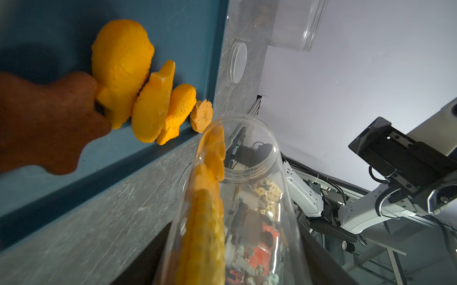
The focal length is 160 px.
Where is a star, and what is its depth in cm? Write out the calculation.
Location: (51, 122)
Edge pixels: (55, 82), (55, 174)
Apparent span = 174 - 82 = 92 px
True span ~ 4.1 cm
Distance from the camera = focal length * true span / apparent span = 160 * 4.1 / 92 = 7.1 cm
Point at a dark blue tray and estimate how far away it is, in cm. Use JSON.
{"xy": [48, 34], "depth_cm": 7.1}
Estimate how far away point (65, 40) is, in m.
0.077
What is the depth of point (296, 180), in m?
0.431
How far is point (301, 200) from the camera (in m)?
0.449
